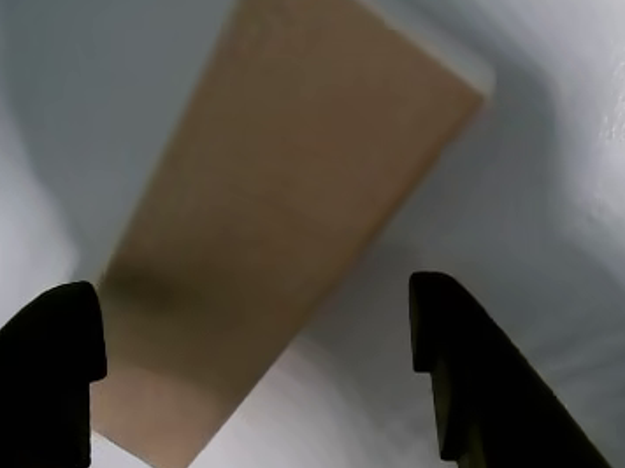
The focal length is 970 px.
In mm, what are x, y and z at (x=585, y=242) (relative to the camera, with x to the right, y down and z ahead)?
(37, 1, 128)

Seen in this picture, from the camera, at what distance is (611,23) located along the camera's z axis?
0.120 m

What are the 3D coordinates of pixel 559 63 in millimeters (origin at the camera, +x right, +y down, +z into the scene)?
(32, -23, 123)

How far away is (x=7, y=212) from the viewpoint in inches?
6.10

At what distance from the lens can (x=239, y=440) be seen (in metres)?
0.150

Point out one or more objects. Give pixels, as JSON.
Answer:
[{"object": "block", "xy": [287, 200]}]

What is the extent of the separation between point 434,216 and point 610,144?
26mm

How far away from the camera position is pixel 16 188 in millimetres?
154

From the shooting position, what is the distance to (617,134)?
4.85 inches

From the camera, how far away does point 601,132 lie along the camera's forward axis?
0.124m

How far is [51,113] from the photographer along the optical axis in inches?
5.84

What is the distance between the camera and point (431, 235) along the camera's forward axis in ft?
0.439
